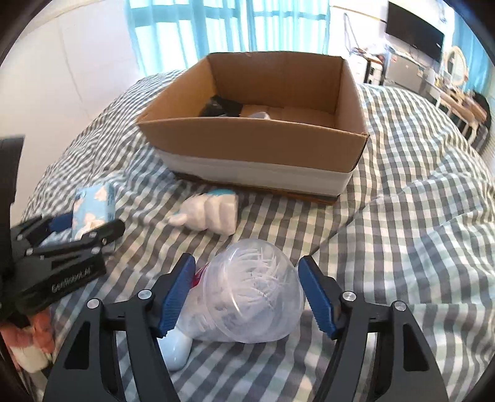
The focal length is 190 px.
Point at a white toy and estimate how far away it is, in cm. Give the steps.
Position in the image: (213, 211)
Opposite edges: (201, 230), (207, 192)
Span in the image = sqrt((207 - 201)^2 + (230 - 192)^2) = 38 px
Actual span ≈ 4.0 cm
Distance = focal length * actual span / span in the image = 190 * 4.0 / 38 = 20.0 cm
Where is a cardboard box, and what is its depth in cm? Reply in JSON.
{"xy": [310, 147], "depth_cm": 14.2}
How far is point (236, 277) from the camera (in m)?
0.120
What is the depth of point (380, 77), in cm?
112.6
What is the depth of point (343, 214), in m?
0.205
